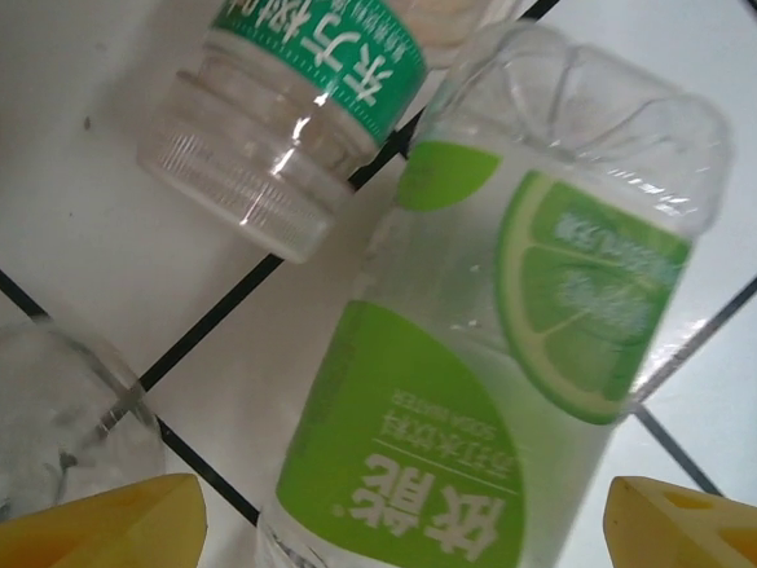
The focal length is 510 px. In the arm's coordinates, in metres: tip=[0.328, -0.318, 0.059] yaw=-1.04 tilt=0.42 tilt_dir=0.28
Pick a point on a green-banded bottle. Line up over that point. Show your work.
Green-banded bottle: pixel (296, 104)
Going straight down, the gripper lands at: (405, 499)
Offset right in the picture ≈ -0.019 m
Offset up in the picture ≈ 0.071 m
Picture right, in the arm's axes = (cos(yaw), sin(yaw)) = (cos(-1.04), sin(-1.04)) = (0.506, -0.862)
Picture up, in the arm's axes = (-sin(yaw), cos(yaw)) = (0.862, 0.506)
Move = offset right × picture right + offset up × picture up = -0.019 × (0.506, -0.862) + 0.071 × (0.862, 0.506) = (0.052, 0.052) m
Goal = tip + move = (0.328, -0.318) + (0.052, 0.052) = (0.380, -0.266) m
Distance to move = √(0.052² + 0.052²) = 0.074 m
Lined up before the move (within 0.02 m)? 0.074 ≥ 0.02, so no
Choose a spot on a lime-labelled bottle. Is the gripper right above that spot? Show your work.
Lime-labelled bottle: pixel (504, 388)
Going straight down, the gripper lands at: (405, 499)
Offset right in the picture ≈ 0.016 m
Offset up in the picture ≈ 0.022 m
Picture right, in the arm's axes = (cos(yaw), sin(yaw)) = (cos(-1.04), sin(-1.04)) = (0.506, -0.862)
Picture up, in the arm's axes = (-sin(yaw), cos(yaw)) = (0.862, 0.506)
Move = offset right × picture right + offset up × picture up = 0.016 × (0.506, -0.862) + 0.022 × (0.862, 0.506) = (0.027, -0.003) m
Goal = tip + move = (0.328, -0.318) + (0.027, -0.003) = (0.355, -0.321) m
Distance to move = √(0.027² + (-0.003)²) = 0.027 m
Lined up (within 0.02 m)? 0.027 ≥ 0.02, so no
